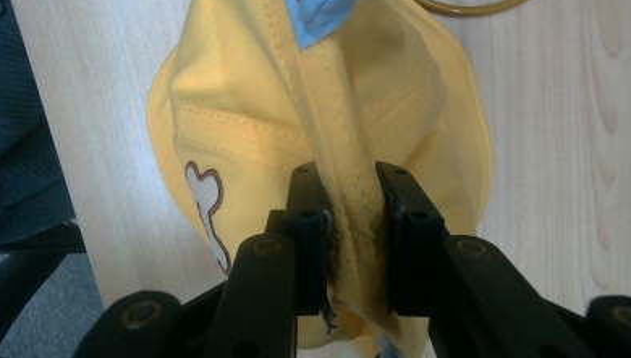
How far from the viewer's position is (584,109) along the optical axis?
233 millimetres

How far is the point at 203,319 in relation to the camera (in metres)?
0.07

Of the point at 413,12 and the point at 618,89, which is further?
the point at 618,89

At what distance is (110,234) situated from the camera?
0.22 metres

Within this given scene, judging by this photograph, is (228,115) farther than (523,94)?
No

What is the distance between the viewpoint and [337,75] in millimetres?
81

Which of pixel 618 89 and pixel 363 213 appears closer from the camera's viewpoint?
pixel 363 213

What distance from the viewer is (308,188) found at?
0.09 meters

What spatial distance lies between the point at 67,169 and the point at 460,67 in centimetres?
24.5

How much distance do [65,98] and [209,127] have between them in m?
0.14

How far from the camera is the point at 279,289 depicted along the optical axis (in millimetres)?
60

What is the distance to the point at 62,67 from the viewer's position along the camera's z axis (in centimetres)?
19.6

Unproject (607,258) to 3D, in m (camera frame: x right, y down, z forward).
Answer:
(0.216, 0.059, 0.260)

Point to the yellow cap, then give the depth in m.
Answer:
(351, 201), 0.086 m

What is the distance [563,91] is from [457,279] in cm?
22.6

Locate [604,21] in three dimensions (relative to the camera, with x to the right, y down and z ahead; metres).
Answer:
(0.182, -0.099, 0.220)

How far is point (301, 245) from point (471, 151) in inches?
7.05

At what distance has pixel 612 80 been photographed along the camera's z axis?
23.0 cm
